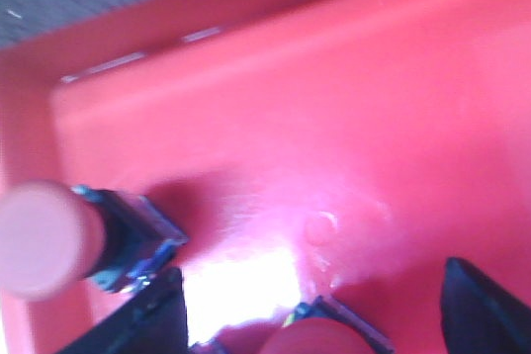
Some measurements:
In the photo, the red cap seen at column 50, row 232 is found to the left of the gripper.
To be level with the red cap seen at column 50, row 232, the gripper must still advance 40 mm.
